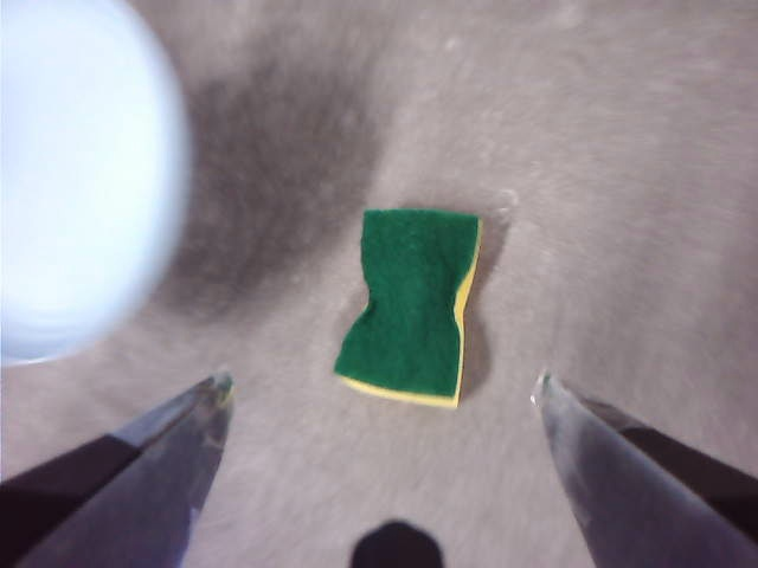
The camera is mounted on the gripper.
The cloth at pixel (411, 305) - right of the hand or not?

yep

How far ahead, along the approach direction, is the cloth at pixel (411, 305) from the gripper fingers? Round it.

Around 6 in forward.

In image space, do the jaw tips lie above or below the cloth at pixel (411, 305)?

The jaw tips appear below the cloth at pixel (411, 305) in the picture.

